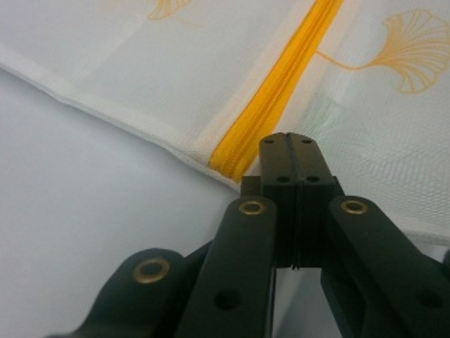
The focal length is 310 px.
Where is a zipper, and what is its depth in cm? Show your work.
Position in the image: (277, 90)
Opposite edges: (266, 77), (292, 94)
Size in the image = √((292 - 266)² + (94 - 77)²) = 31 px
Actual size ≈ 1.4 cm
Distance = focal length · actual size / size in the image = 310 · 1.4 / 31 = 14.0 cm
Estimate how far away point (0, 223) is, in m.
0.10
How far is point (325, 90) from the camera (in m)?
0.13
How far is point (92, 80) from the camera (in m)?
0.13
